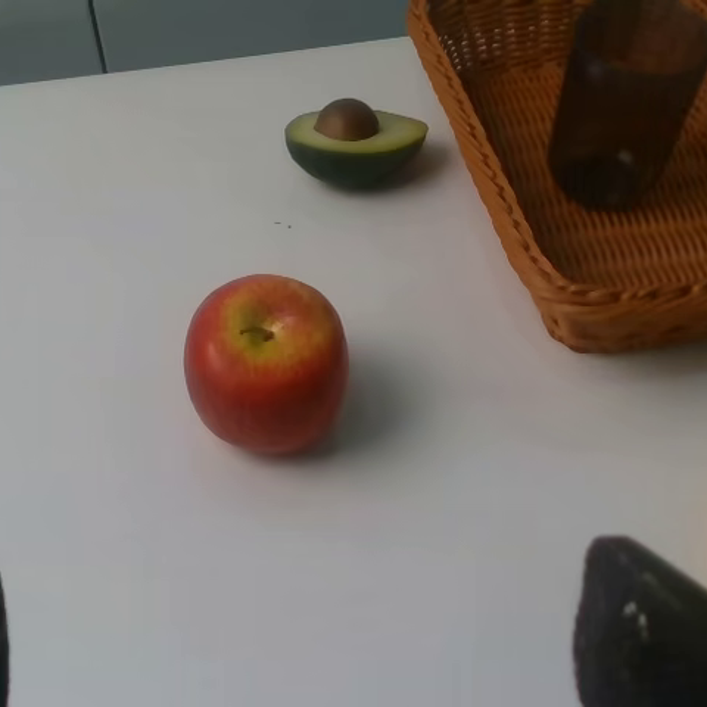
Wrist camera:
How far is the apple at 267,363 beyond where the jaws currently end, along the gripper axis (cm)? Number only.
25.6
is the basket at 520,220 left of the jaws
nope
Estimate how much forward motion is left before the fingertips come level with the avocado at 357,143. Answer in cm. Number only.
43.2
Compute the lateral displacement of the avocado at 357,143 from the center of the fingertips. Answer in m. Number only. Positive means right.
0.054
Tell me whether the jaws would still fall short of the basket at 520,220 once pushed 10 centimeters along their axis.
yep
